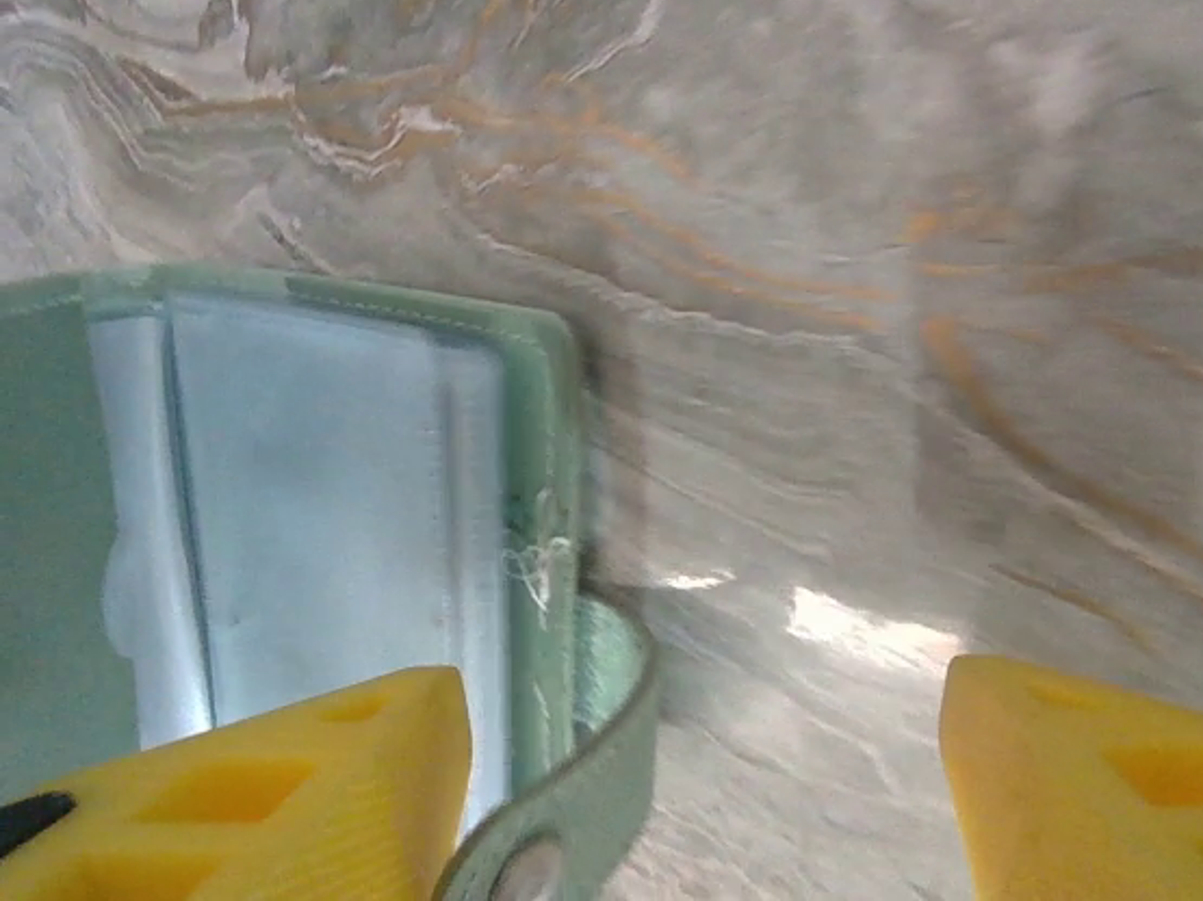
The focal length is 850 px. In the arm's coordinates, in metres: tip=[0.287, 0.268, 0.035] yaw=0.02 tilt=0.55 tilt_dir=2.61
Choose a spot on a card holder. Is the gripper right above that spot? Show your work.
Card holder: at (306, 514)
Going straight down, the gripper lands at: (779, 625)
Error right in the picture ≈ -0.079 m
Error up in the picture ≈ 0.008 m
Picture right, in the arm's axes = (cos(yaw), sin(yaw)) = (cos(0.02), sin(0.02)) = (1.000, 0.020)
Picture up, in the arm's axes = (-sin(yaw), cos(yaw)) = (-0.020, 1.000)
Move = error right * picture right + error up * picture up = -0.079 * (1.000, 0.020) + 0.008 * (-0.020, 1.000) = (-0.079, 0.006) m
New position = tip + move = (0.287, 0.268) + (-0.079, 0.006) = (0.208, 0.274) m
Length of the move = sqrt((-0.079)^2 + 0.006^2) = 0.079 m
Lined up (within 0.02 m)? 0.079 >= 0.02, so no
